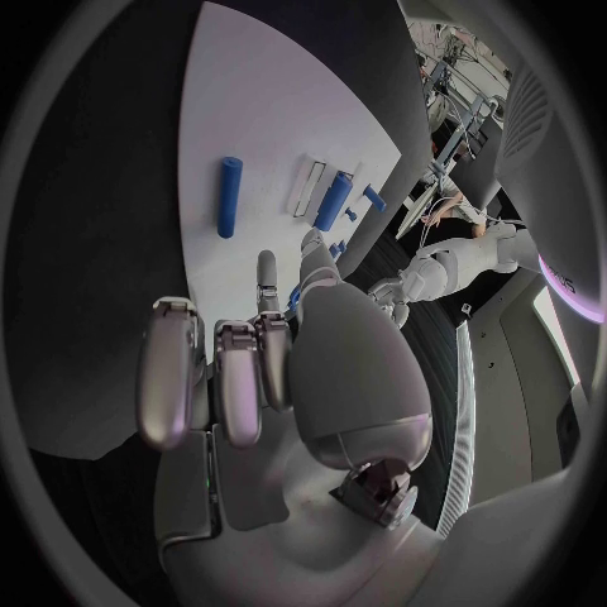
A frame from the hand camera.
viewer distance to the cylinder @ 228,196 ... 101 mm.
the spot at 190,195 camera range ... 92 mm.
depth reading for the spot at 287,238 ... 217 mm.
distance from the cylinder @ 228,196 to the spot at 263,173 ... 41 mm.
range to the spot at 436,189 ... 1071 mm.
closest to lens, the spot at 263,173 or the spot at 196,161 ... The spot at 196,161.
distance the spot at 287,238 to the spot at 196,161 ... 145 mm.
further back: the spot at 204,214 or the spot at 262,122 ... The spot at 204,214.
